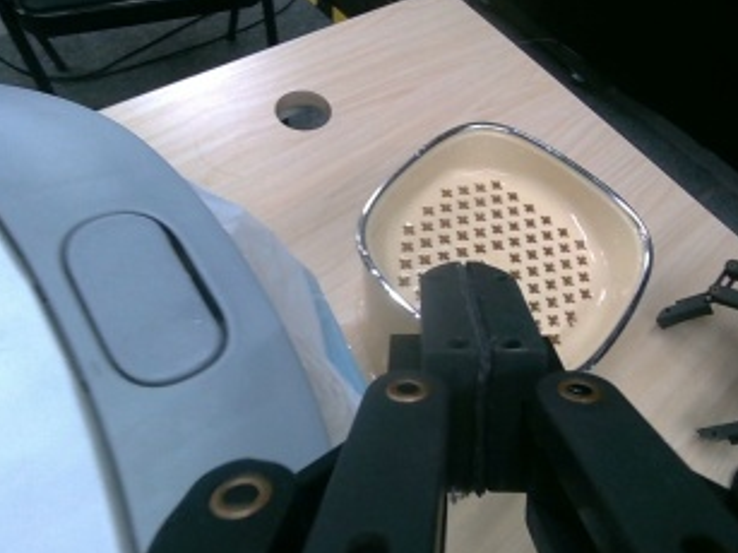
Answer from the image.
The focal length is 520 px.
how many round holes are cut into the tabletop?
just one
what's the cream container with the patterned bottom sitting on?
a light wooden table
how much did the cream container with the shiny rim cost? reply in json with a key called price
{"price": "can't tell from the photo"}
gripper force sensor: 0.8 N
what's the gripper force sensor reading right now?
0.8 N
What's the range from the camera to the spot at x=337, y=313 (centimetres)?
Close to 38.2 centimetres.
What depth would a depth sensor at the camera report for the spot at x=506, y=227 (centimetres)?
Its depth is about 30.4 centimetres.
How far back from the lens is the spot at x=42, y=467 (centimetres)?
That's 8.9 centimetres.
